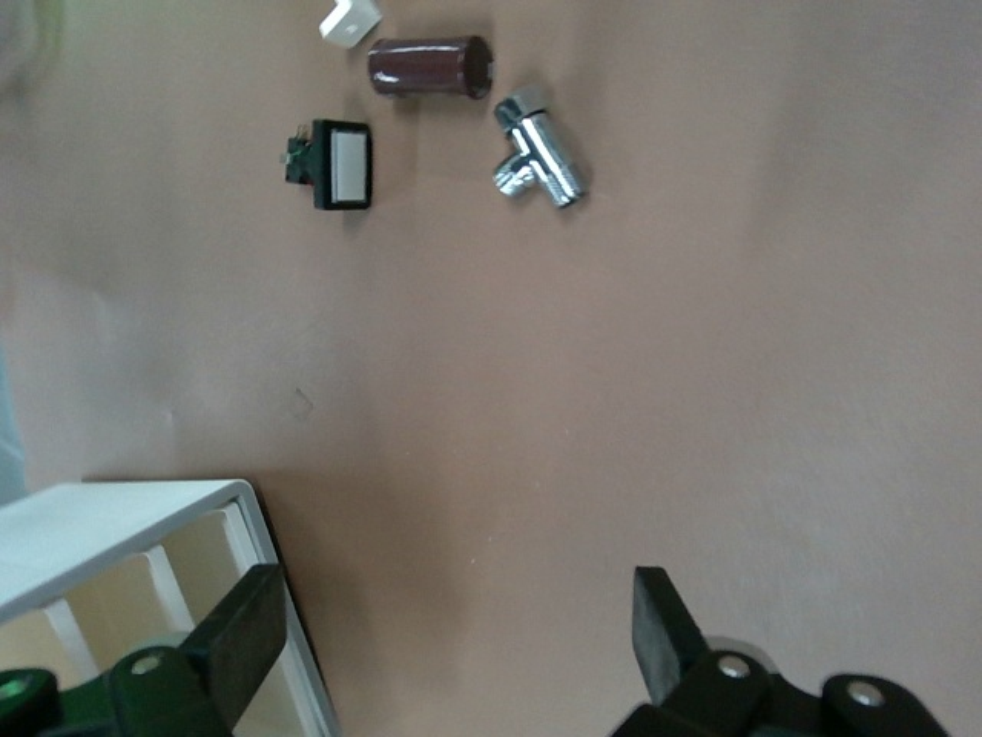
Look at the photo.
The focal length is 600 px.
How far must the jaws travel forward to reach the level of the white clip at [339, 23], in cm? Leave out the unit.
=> 17.5
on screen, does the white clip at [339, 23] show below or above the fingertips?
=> above
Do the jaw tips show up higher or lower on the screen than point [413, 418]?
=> lower
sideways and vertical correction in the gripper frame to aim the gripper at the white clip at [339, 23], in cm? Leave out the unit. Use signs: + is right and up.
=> -7.4, 23.7
